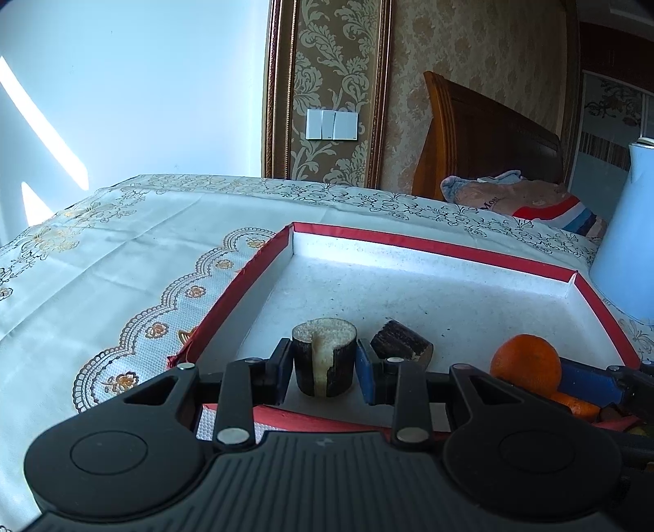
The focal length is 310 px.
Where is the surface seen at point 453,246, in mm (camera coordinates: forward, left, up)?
(272, -123, 24)

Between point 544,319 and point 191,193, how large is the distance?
0.513m

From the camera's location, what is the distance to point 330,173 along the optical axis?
0.917 metres

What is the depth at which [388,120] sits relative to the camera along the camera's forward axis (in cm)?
98.8

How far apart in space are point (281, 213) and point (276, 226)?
40 millimetres

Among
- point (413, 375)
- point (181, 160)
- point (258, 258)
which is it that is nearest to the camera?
point (413, 375)

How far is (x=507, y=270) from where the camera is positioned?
0.877 ft

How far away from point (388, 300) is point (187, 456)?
0.216m

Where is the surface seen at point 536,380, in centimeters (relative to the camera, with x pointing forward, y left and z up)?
(12.3, -11.0, -5.6)

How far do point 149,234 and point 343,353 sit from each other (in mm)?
308

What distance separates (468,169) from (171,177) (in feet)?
3.580

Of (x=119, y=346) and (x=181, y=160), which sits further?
(x=181, y=160)

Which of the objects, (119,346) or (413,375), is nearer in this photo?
(413,375)

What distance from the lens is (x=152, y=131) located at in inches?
25.73

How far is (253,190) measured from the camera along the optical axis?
0.506 m

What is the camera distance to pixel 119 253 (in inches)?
11.40

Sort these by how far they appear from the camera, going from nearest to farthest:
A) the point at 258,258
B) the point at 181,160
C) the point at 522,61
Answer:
the point at 258,258
the point at 181,160
the point at 522,61

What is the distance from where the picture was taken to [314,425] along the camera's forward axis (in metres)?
0.121

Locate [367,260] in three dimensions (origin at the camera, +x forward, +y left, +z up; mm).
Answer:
(290, -41, 12)

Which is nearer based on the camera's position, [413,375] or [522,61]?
[413,375]

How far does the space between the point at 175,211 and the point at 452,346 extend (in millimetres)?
394

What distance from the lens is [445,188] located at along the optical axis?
1.024m

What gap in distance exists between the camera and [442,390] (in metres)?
0.090
